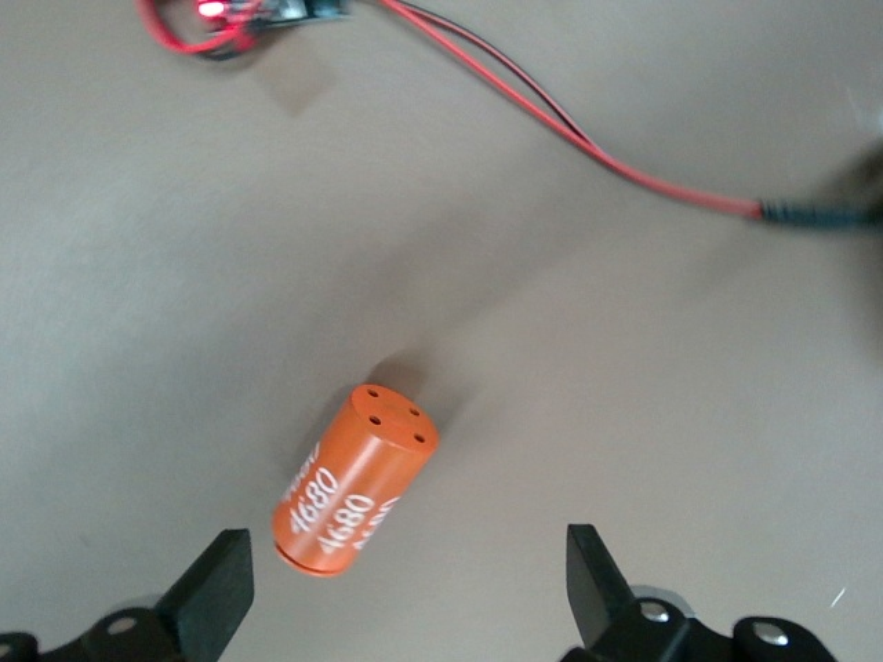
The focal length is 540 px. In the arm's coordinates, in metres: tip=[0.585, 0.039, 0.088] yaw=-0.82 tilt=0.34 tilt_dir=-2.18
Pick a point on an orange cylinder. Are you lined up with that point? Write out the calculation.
Orange cylinder: at (378, 442)
Where the gripper would land: (407, 383)
Error right in the picture ≈ -0.012 m
Error up in the picture ≈ -0.004 m
Picture right, in the arm's axes = (cos(yaw), sin(yaw)) = (cos(-0.82), sin(-0.82)) = (0.682, -0.731)
Picture up, in the arm's axes = (-sin(yaw), cos(yaw)) = (0.731, 0.682)
Move = error right × picture right + error up × picture up = -0.012 × (0.682, -0.731) + (-0.004) × (0.731, 0.682) = (-0.011, 0.006) m
New position = tip + move = (0.585, 0.039) + (-0.011, 0.006) = (0.574, 0.045) m
Distance to move = √((-0.011)² + 0.006²) = 0.013 m
Lined up (within 0.02 m)? 0.013 < 0.02, so yes
